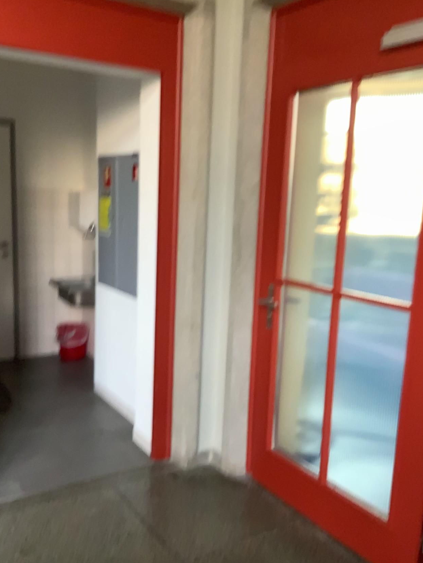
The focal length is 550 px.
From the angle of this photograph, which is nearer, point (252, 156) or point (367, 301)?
point (367, 301)

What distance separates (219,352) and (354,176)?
126cm

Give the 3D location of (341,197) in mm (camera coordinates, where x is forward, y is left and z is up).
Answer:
(2311, -544, 352)

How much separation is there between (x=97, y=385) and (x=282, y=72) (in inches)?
102

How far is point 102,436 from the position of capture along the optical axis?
3303mm

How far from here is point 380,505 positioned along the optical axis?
226 cm

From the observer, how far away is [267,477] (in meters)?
2.81

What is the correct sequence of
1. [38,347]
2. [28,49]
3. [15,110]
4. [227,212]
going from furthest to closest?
[38,347] > [15,110] > [227,212] > [28,49]

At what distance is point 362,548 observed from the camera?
2.30 m

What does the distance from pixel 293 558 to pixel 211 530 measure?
385 millimetres

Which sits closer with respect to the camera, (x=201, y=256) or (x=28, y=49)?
(x=28, y=49)

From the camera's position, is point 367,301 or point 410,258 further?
point 367,301

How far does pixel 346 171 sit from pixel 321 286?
26.5 inches

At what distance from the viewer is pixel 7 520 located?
2449 mm

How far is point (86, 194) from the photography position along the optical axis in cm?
494

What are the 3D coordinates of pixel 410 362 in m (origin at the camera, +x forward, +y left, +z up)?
(2.04, -0.74, -0.30)

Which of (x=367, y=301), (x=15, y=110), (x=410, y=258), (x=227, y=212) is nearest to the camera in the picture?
(x=410, y=258)

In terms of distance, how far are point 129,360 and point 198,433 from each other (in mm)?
717

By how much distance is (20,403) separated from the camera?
3.79 metres

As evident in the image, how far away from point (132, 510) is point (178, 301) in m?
1.05

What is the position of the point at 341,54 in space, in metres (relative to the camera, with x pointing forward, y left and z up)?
(2.30, -0.54, 0.94)

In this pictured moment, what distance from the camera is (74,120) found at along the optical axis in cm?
487

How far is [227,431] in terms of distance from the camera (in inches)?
120
